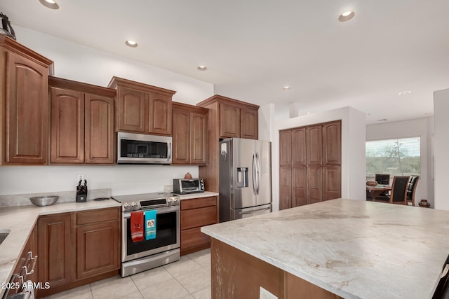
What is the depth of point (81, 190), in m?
2.670
